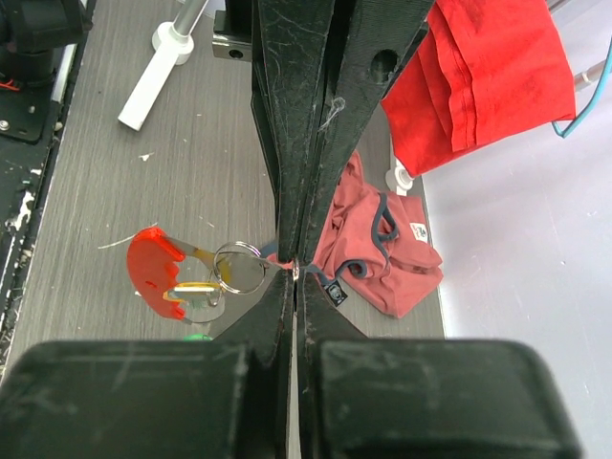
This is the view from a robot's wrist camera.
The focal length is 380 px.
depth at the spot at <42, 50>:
15.4 inches.
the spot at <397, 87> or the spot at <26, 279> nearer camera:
The spot at <26, 279>.
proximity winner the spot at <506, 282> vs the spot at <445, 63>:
The spot at <445, 63>.
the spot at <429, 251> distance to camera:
28.9 inches.
